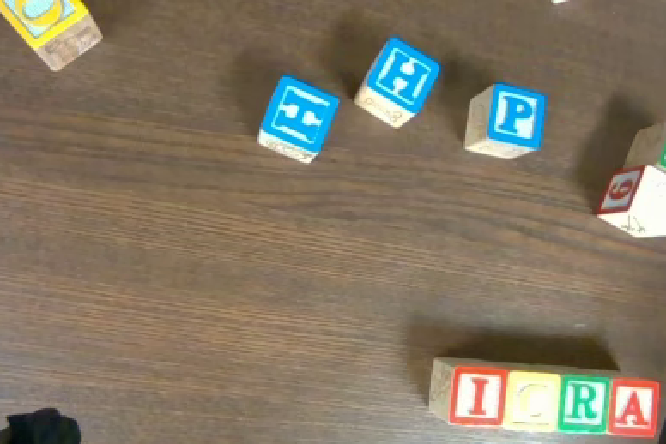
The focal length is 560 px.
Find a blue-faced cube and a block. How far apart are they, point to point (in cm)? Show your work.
Blue-faced cube: pixel (296, 126), depth ≈ 26.8 cm
Block: pixel (40, 7), depth ≈ 24.6 cm
Difference across the image ≈ 12.2 cm
Depth difference = 26.8 - 24.6 = 2.2 cm
Total distance = √(difference across the image² + depth difference²) = √(12.2² + 2.2²) = 12.4 cm
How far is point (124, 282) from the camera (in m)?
0.278
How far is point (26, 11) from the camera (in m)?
0.245
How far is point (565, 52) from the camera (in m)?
0.334
